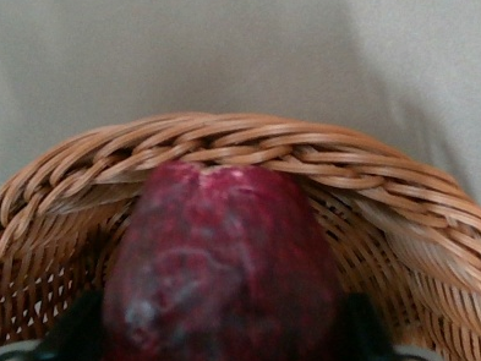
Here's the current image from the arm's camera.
the dark red apple from gripper fingertips (cm) = 5.0
